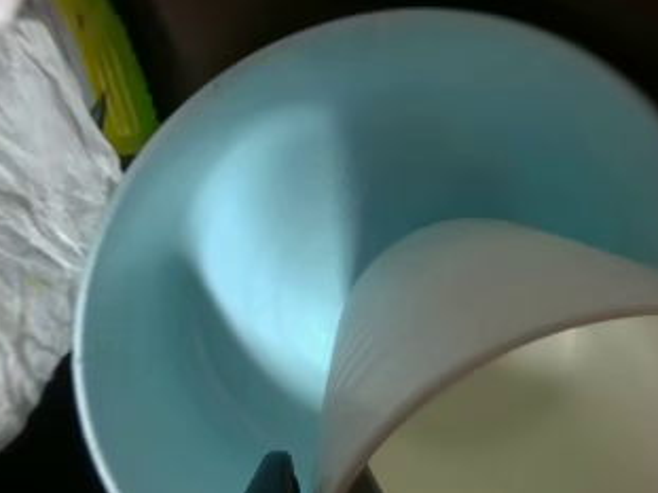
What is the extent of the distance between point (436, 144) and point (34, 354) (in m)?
0.088

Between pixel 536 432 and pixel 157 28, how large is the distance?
118mm

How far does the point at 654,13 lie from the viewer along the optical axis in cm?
17.1

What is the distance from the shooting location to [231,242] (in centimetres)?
14.0

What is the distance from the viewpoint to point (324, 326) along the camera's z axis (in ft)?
0.490

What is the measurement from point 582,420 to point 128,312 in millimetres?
91

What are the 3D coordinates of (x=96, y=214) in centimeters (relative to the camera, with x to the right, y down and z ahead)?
(-4.5, -0.6, 13.0)

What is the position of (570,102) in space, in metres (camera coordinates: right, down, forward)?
(0.042, -0.025, 0.123)

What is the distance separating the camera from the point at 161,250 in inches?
5.25

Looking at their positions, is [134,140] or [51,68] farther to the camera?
[134,140]

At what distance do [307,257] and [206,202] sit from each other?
25 mm

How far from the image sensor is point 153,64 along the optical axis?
0.154m

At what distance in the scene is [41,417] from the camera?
0.164m

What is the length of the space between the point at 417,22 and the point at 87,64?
0.069 metres

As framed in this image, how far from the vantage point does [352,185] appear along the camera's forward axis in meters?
0.138

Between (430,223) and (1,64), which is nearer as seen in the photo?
(1,64)

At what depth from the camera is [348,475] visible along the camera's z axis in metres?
0.079

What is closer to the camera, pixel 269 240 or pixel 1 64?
pixel 1 64

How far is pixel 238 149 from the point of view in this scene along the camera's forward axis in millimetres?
127

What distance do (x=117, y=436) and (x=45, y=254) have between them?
3.7 cm

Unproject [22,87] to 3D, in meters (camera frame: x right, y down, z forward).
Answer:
(-0.053, -0.028, 0.117)
